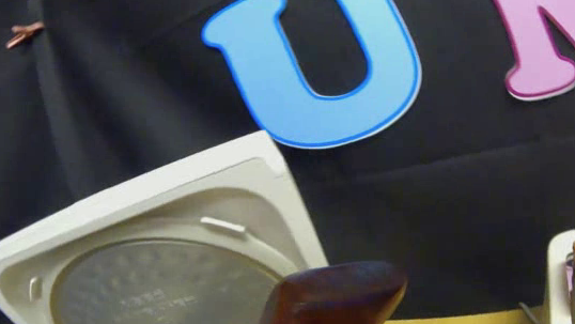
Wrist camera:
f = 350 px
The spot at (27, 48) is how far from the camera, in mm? 655 mm
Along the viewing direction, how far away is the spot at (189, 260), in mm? 181 mm
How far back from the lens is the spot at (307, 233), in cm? 17.0 cm
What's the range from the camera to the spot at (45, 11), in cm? 61.9 cm
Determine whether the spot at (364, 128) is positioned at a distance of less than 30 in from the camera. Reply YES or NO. YES
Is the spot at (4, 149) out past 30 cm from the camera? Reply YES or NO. YES
